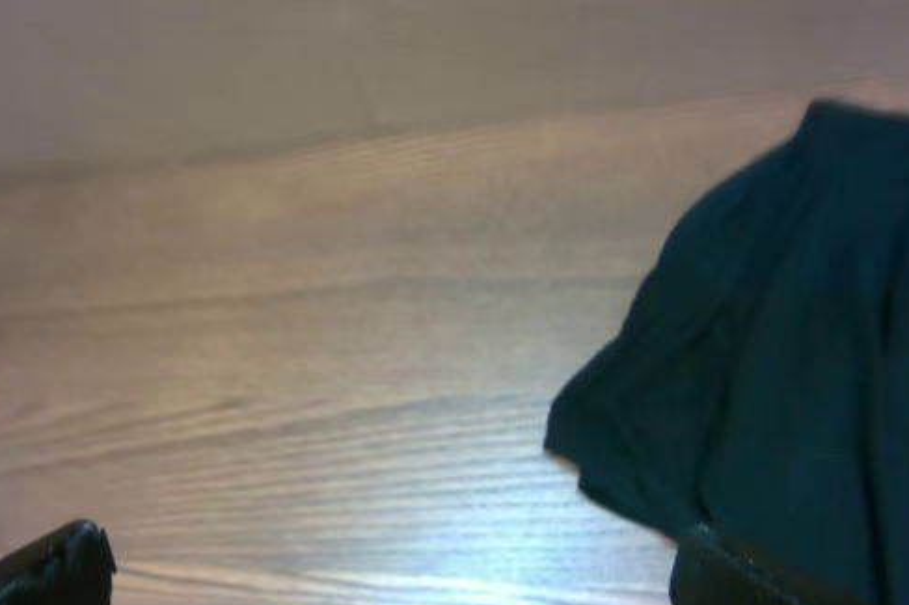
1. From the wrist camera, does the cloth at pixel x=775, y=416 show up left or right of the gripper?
Right
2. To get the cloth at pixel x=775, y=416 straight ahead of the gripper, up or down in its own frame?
Down
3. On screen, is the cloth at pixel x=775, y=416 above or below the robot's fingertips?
Above
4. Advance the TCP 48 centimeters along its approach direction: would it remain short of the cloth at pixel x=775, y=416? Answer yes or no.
No
